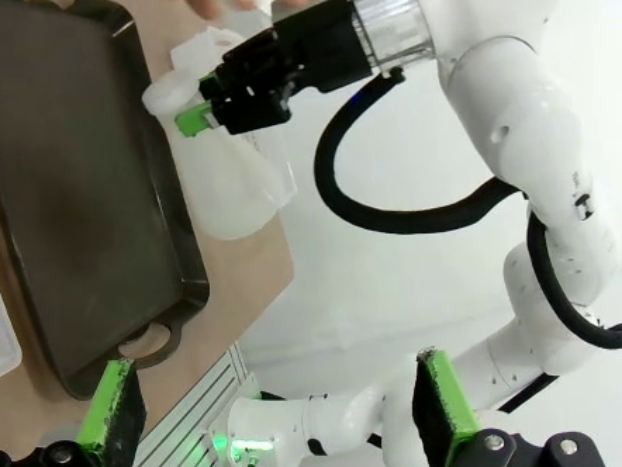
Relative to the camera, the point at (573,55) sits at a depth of 160.0 cm.
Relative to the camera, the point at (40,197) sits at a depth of 40.1 cm.
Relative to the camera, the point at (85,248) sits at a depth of 44.6 cm.
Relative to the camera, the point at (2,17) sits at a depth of 38.2 cm.
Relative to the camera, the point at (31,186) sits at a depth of 39.3 cm.
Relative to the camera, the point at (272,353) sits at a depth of 204.1 cm.
